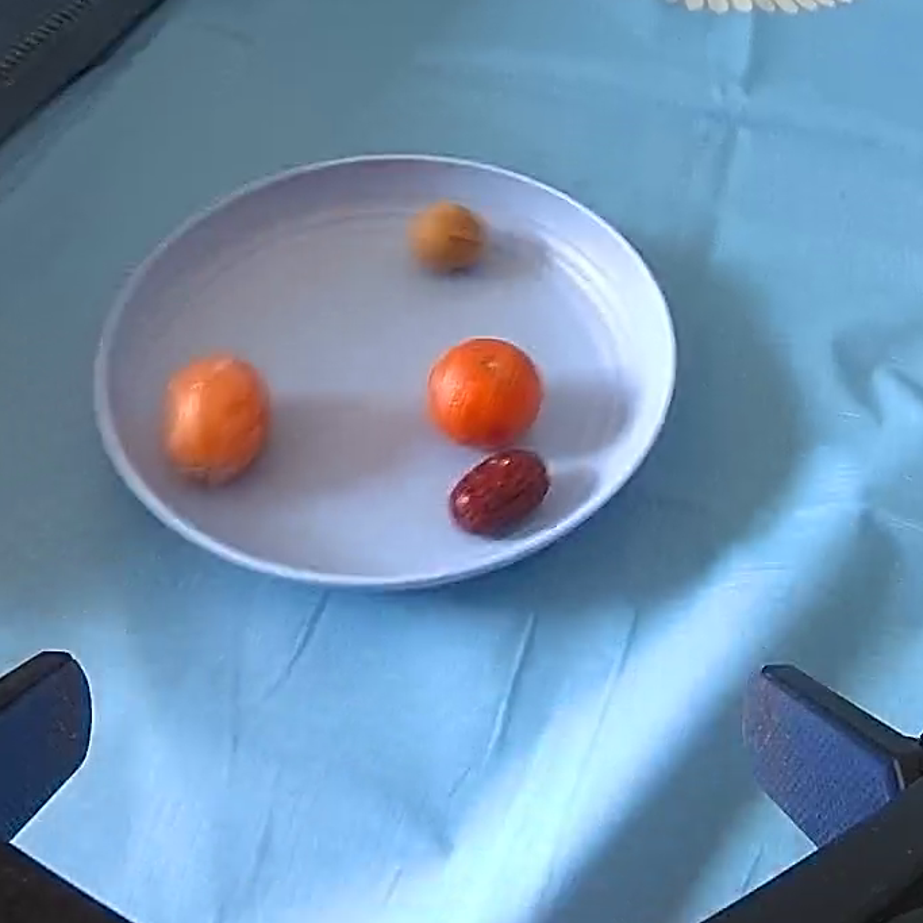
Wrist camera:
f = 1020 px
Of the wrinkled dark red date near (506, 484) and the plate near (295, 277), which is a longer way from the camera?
plate

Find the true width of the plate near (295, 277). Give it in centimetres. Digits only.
19.3

